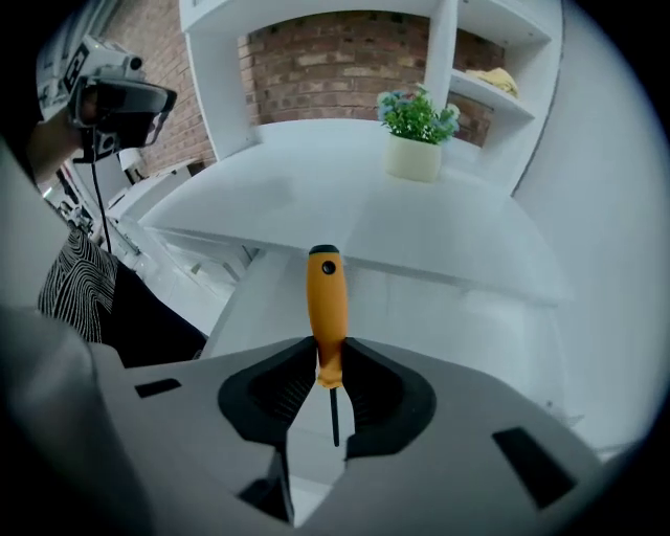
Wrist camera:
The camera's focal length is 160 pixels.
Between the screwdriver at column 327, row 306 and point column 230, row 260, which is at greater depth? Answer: point column 230, row 260
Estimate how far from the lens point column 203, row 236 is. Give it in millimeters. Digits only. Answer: 210
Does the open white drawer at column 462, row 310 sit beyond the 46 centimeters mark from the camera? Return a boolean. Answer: false
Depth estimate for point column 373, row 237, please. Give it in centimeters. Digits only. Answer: 18.4
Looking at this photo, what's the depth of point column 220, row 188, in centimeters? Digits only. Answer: 29.5
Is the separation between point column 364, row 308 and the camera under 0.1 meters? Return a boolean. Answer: false
